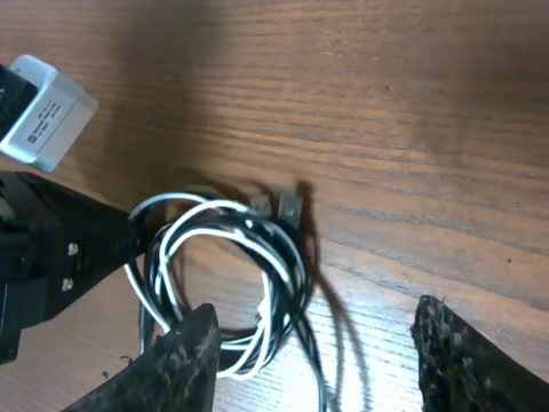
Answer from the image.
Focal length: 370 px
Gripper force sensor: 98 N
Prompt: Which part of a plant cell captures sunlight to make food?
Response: The chloroplast

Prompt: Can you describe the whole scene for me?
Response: A bundle of looped black and white cables lies on a brown wood-grain surface. Dark gripper fingers reach in from the bottom edge, and some black equipment and a silver box-shaped device are at the left. The right side of the surface is mostly empty, with light reflecting near the bottom.

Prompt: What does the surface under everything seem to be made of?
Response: It seems to be made of wood, with the grain clearly showing.

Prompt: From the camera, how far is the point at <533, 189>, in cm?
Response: ~16.7 cm

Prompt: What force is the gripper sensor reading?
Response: The gripper force sensor reads 98 N.

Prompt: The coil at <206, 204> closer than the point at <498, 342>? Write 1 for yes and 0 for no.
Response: 0

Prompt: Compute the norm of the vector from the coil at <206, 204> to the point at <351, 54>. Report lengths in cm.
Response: ~12.2 cm

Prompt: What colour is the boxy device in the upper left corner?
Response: It is mostly silver-grey, with a black part at the edge of the photo.

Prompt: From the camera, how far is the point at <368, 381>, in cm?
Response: ~20.3 cm

